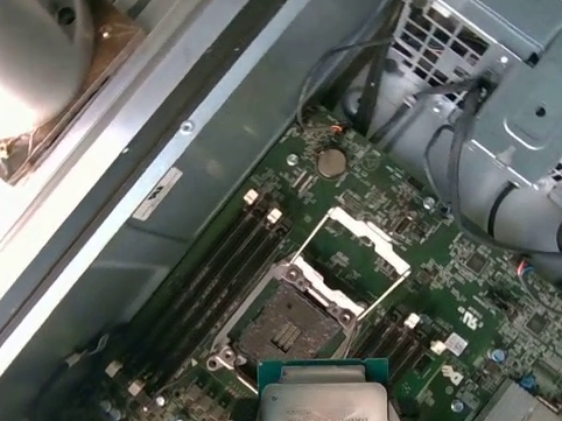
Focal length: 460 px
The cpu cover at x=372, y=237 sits 321 mm from the camera.
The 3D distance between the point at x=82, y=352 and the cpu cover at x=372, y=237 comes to 204 mm.
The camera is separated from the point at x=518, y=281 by 312 mm.
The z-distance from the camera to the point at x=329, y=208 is 326 mm.
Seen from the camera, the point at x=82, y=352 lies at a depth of 289 mm.
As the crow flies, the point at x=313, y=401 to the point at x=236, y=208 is 193 mm.
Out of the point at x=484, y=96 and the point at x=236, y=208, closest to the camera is the point at x=484, y=96.
